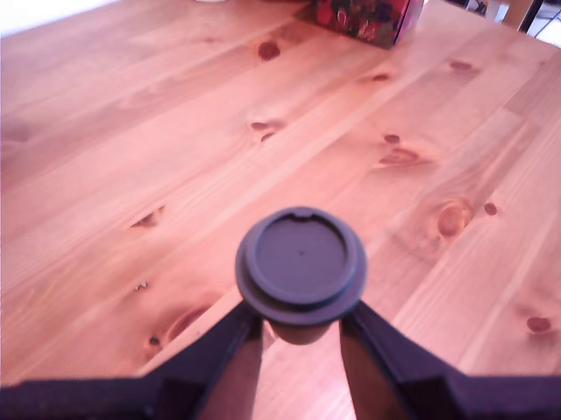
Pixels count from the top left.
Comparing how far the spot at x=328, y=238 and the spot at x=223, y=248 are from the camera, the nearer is the spot at x=328, y=238.
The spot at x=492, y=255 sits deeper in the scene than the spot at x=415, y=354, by 21.3 cm.
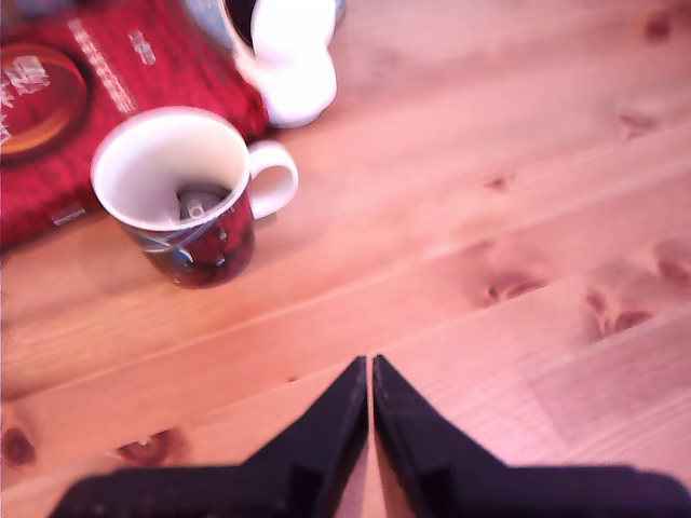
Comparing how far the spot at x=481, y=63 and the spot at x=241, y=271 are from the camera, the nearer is the spot at x=241, y=271.
